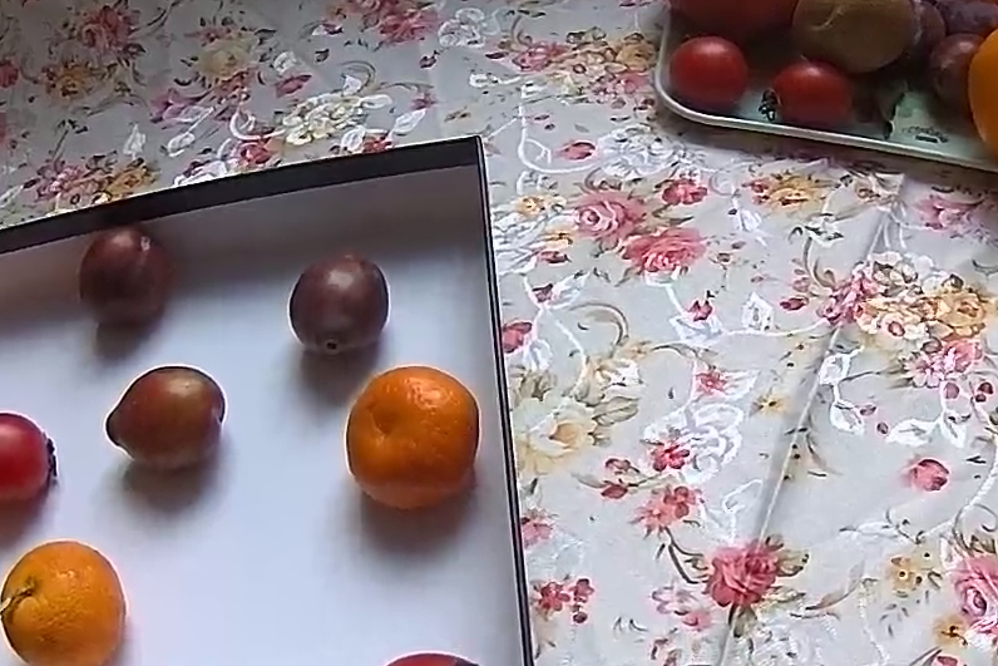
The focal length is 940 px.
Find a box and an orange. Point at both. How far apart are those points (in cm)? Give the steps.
Box: pixel (268, 583), depth ~ 27.8 cm
Orange: pixel (415, 424), depth ~ 26.7 cm
Gap in the image plane ~ 6.9 cm
Depth gap = 27.8 - 26.7 = 1.1 cm
Total distance = sqrt(gap in the image plane**2 + depth gap**2) = sqrt(6.9**2 + 1.1**2) = 7.0 cm
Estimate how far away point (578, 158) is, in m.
0.369
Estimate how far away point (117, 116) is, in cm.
40.5
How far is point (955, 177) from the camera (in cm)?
36.2
